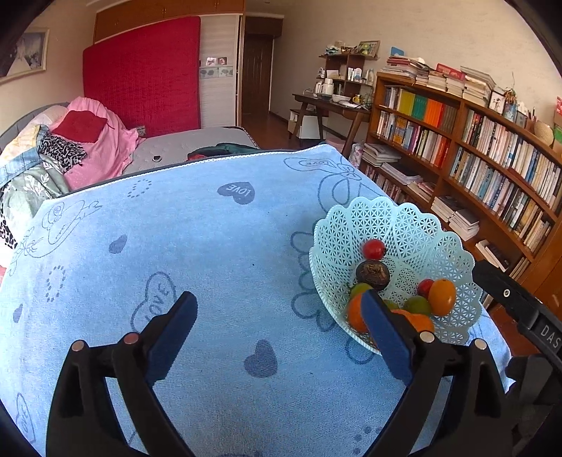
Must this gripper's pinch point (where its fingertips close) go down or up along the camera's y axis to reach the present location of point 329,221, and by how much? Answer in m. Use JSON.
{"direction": "up", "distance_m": 0.047}

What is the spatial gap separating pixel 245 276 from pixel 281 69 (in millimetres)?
4928

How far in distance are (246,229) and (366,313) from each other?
0.722 feet

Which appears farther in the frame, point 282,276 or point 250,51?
point 250,51

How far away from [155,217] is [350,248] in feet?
0.94

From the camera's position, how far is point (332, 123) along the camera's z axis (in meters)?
2.47

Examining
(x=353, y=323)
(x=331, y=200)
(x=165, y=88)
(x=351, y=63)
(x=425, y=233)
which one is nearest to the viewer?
(x=353, y=323)

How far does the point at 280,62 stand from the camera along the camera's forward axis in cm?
364.0

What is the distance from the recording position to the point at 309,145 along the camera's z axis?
2.73 metres

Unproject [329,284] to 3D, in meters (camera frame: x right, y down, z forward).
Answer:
(0.051, 0.052, 0.209)

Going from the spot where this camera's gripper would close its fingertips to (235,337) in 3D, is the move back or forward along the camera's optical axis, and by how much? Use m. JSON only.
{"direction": "forward", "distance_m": 0.056}

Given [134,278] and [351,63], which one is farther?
[351,63]

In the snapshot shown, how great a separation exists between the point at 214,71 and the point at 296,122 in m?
1.49

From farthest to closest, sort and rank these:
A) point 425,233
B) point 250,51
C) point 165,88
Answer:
point 250,51 → point 165,88 → point 425,233

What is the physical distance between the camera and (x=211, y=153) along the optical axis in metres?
0.86

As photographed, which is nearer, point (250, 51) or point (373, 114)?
point (373, 114)

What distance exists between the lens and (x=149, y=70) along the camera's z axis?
180.6 centimetres

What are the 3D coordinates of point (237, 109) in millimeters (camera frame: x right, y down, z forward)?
(-639, -1897, 2912)

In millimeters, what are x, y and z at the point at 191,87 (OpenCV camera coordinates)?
(-1137, -1893, 2206)

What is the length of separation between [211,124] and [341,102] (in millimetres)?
2069

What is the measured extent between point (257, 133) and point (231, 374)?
11.435 feet

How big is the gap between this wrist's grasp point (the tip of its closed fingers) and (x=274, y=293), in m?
0.10

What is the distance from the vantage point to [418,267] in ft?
0.81

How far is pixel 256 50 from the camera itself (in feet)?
12.43

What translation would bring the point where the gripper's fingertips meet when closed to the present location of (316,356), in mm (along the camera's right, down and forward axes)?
(35, 81, 45)

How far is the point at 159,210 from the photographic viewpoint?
1.028 ft

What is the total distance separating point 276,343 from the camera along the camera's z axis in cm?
18.5
